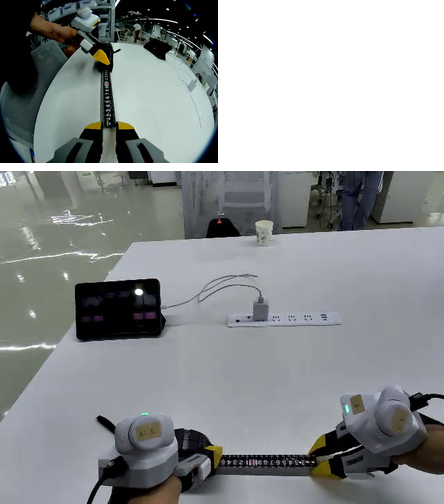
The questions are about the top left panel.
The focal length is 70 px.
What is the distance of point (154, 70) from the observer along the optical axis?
26.5 centimetres

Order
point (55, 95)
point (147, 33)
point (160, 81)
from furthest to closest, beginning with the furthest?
point (147, 33) > point (160, 81) > point (55, 95)

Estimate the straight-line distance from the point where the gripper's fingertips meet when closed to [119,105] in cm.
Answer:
4.1

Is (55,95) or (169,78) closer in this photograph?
(55,95)

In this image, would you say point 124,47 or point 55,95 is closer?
point 55,95

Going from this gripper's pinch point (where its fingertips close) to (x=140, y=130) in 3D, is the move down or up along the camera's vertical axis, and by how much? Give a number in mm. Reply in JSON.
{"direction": "down", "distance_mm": 29}

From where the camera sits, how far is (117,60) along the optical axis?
29.6 centimetres

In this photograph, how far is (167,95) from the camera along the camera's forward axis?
177mm

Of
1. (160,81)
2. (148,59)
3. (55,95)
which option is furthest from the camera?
(148,59)

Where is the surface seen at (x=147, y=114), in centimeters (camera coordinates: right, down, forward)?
(8.8, 6.6, 14.1)

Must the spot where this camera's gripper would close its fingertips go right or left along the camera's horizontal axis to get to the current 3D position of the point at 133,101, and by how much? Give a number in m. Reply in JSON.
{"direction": "right", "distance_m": 0.054}

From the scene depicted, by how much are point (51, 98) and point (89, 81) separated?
127 millimetres

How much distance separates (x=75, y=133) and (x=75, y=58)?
1.111 ft

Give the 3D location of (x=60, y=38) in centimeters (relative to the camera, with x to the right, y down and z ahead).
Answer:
(-15.0, -14.7, 14.5)

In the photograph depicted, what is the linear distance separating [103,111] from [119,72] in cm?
15.3

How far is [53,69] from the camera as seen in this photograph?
0.25m

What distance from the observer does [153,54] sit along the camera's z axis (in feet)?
1.35

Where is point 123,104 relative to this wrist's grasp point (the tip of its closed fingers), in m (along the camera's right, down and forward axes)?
(0.027, -0.021, 0.035)

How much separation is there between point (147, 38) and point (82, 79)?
16.083 ft

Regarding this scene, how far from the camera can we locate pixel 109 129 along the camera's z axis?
0.397 feet

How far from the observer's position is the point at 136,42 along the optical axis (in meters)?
3.39

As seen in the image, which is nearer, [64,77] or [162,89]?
[162,89]

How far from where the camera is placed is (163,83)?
214 millimetres

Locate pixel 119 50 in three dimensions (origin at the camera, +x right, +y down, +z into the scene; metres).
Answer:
(0.057, -0.210, 0.382)

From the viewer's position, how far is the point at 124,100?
16.6cm

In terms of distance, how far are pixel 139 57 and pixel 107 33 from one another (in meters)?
1.21

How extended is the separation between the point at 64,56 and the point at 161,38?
5.91 meters
